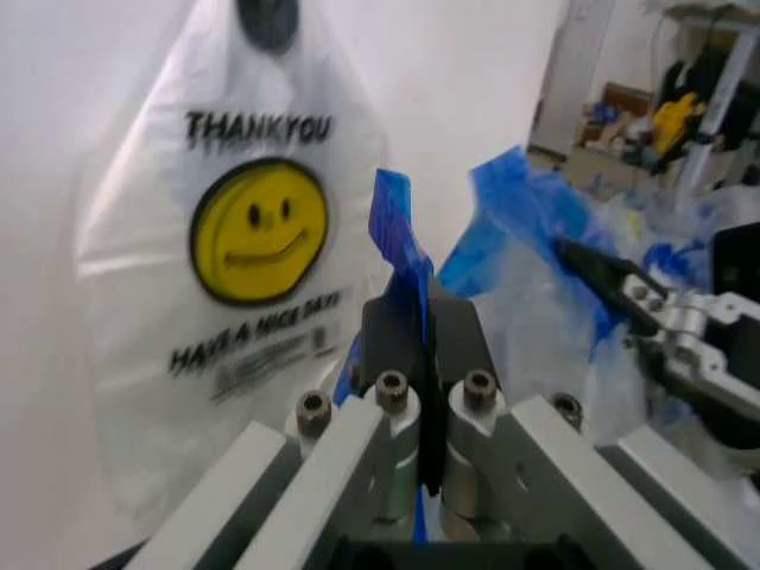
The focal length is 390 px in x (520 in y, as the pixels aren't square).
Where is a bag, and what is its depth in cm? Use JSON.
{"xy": [226, 258], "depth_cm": 36.4}
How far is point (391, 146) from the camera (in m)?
0.510
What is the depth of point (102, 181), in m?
0.307
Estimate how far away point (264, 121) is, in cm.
36.0
